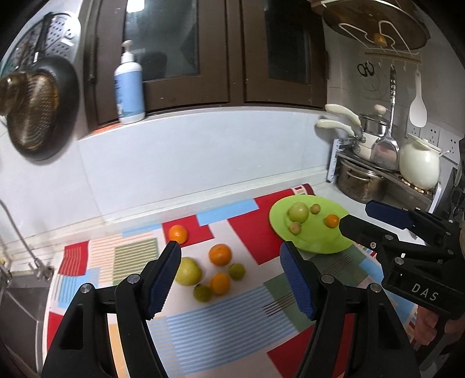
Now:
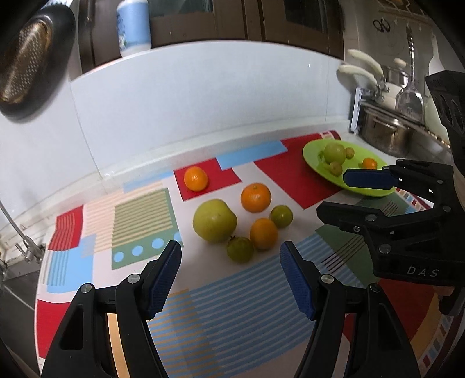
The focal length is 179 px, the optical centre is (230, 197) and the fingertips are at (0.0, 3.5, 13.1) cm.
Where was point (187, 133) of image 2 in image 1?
[174, 192]
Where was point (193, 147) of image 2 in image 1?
[179, 205]
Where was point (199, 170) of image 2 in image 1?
[181, 228]
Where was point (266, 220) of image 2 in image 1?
[222, 275]
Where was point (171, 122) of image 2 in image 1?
[161, 184]
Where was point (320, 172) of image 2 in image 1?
[279, 232]
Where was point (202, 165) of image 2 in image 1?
[185, 221]
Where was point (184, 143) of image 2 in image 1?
[172, 201]
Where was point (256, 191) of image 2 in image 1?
[219, 251]
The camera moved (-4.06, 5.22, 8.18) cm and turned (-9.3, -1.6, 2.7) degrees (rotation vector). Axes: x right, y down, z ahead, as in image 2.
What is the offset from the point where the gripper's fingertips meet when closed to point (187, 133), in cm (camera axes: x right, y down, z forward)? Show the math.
In image 1: (174, 192)
Lens distortion: too large to triangulate
Estimated depth ≈ 31.9 cm
Right of the camera ≈ -8.4 cm
Down from the camera ≈ -12.3 cm
From the fingertips = (right, down, depth) - fingertips = (-8.4, -12.3, 31.9) - (0.0, 3.5, 13.1) = (-8.4, -15.8, 18.8) cm
Between the fingers? no
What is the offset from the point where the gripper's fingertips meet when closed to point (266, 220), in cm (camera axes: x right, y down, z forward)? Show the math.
In image 1: (222, 275)
Lens distortion: small
With the camera's turn undone = (222, 275) rotated by (9.3, 1.6, -2.7) degrees = (230, 243)
Shift in x = 230 - 266 = -36 px
Pixels from centre = 230 - 230 = 0 px
Depth = (focal length * move right - pixels from centre * move ahead) / shift = (179 * (-4.06) - 0 * 8.18) / (-36) = (-726.74 - 0) / (-36) = -726.74 / (-36) = 20.2 cm
Right of the camera = (x - centre x) * depth / focal length = (266 - 230) * 20.2 / 179 = 4.1 cm
Down from the camera = (y - centre y) * depth / focal length = (220 - 197) * 20.2 / 179 = 2.6 cm
From the fingertips = (right, down, depth) - fingertips = (4.1, 2.6, 20.2) - (0.0, 3.5, 13.1) = (4.1, -0.9, 7.1) cm
Between the fingers? no
